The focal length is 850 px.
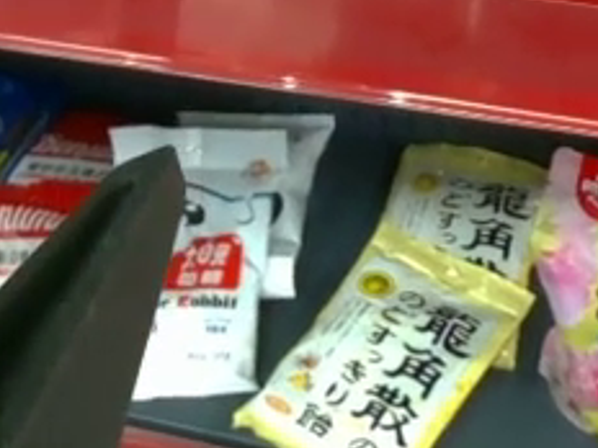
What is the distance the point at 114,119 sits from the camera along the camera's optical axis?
0.79 metres

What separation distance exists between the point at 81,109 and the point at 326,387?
38.5 centimetres

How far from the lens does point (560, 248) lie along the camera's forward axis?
48.0cm

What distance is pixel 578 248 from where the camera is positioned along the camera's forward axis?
0.47 metres

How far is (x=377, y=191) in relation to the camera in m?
0.70

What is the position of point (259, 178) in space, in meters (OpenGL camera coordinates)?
(-0.029, 0.036, -0.677)

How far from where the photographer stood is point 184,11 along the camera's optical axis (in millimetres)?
260

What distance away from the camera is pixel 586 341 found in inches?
19.77

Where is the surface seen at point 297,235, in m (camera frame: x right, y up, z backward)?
(0.002, -0.009, -0.671)

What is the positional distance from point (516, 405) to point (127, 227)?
51.3 centimetres

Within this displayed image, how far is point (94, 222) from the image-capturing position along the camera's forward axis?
10.8 cm

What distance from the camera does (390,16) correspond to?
0.24m

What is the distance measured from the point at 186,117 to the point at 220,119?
0.105 feet

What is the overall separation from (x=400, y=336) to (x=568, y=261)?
6.27 inches

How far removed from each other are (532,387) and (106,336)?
1.723 feet

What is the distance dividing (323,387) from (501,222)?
0.624 ft

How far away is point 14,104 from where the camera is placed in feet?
2.62

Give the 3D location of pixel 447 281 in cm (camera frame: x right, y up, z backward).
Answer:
(11.3, -4.4, -62.6)
